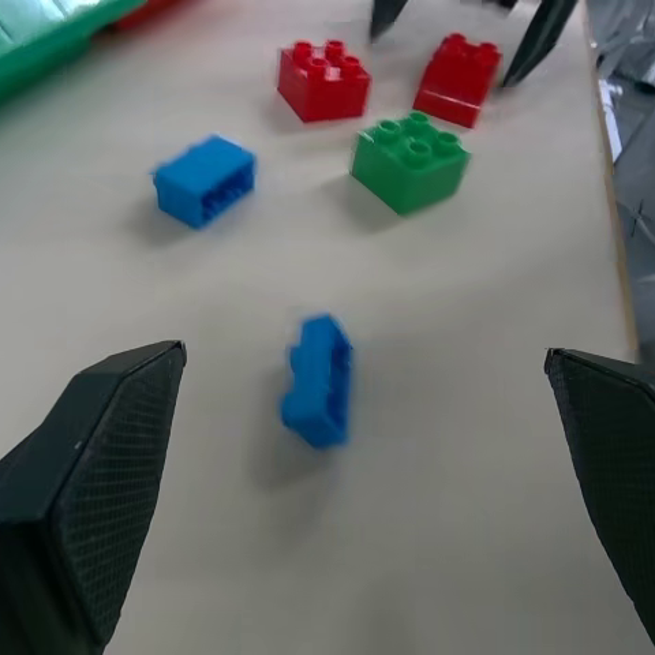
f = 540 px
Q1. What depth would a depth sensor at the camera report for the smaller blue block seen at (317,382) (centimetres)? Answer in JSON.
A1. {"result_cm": 12.8}

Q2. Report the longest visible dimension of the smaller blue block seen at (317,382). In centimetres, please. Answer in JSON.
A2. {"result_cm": 3.4}

